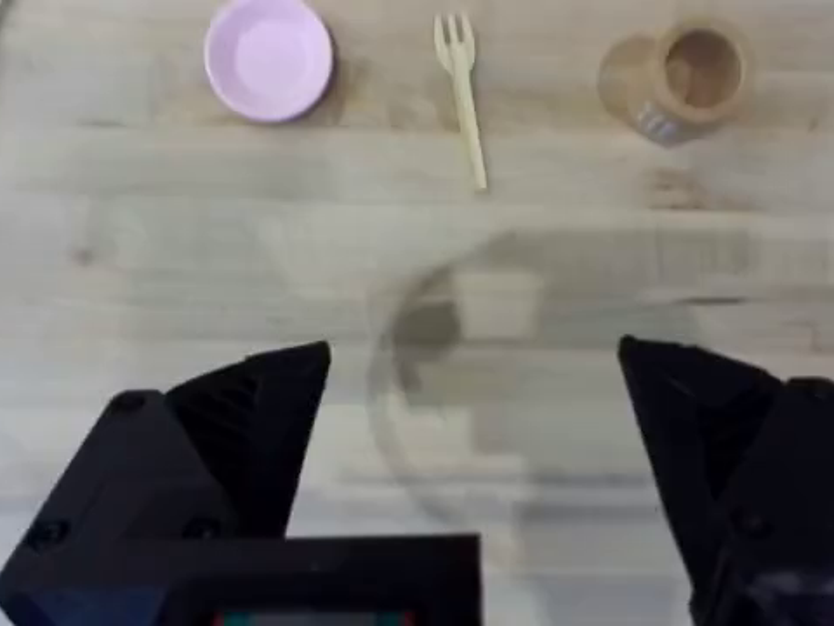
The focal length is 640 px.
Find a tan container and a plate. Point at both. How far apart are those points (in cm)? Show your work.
Tan container: at (688, 79), depth ≈ 39.3 cm
Plate: at (268, 56), depth ≈ 40.2 cm
Difference across the image ≈ 26.3 cm
Depth difference = 40.2 − 39.3 = 0.9 cm
Total distance = √(difference across the image² + depth difference²) = √(26.3² + 0.9²) = 26.3 cm
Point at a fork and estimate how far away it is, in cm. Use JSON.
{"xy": [461, 96], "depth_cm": 40.7}
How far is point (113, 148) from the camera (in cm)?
40.6
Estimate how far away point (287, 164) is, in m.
0.408
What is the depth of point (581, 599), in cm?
41.5
